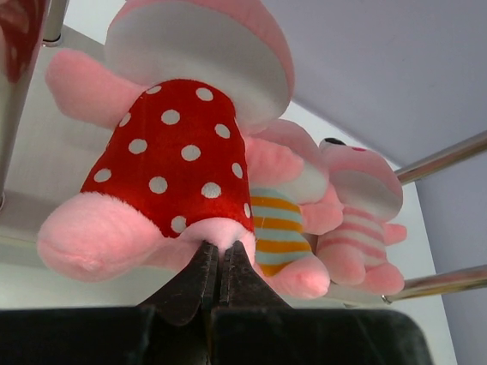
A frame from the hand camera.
1. the red dotted shirt at (172, 162), width
0.069 m.
2. camera to the red dotted shirt at (172, 162) distance pls
0.143 m.
